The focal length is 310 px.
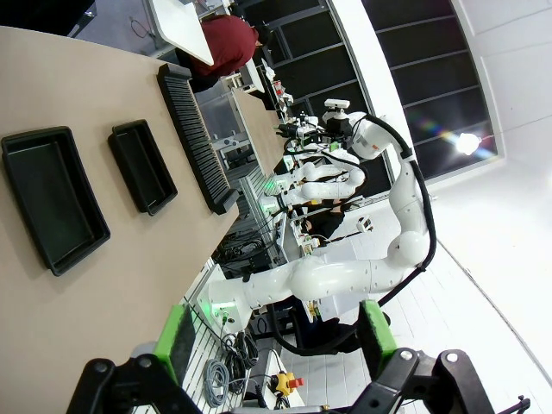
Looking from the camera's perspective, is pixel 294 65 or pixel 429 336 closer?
pixel 429 336

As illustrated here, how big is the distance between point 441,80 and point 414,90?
22.08 inches

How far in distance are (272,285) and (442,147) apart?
201.46 inches

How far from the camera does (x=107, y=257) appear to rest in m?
0.453

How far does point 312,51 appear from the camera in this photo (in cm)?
485.7

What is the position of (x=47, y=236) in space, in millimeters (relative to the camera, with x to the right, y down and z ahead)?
(-309, 34, 339)

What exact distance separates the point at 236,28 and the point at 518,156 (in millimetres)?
4786

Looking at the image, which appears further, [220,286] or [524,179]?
[524,179]

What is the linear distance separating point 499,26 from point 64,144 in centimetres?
538.7

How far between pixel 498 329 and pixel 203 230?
2.758 m

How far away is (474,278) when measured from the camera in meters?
2.857

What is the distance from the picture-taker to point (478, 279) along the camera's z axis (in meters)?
2.812

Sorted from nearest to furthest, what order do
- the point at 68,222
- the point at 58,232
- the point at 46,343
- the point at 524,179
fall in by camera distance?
the point at 46,343 → the point at 58,232 → the point at 68,222 → the point at 524,179

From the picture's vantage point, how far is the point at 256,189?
208.1 centimetres

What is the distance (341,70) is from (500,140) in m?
3.125

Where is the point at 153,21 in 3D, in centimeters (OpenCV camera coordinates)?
(-44.5, -68.5, 91.5)

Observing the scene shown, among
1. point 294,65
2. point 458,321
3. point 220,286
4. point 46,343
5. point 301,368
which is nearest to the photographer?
point 46,343

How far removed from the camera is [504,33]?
3173 millimetres

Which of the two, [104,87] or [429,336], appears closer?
[104,87]

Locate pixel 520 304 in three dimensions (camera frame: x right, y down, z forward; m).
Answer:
(2.315, 0.880, 2.208)

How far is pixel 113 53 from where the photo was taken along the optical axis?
59.8cm

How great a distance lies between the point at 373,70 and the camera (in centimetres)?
470.8

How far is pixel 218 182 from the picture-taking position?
1006 millimetres
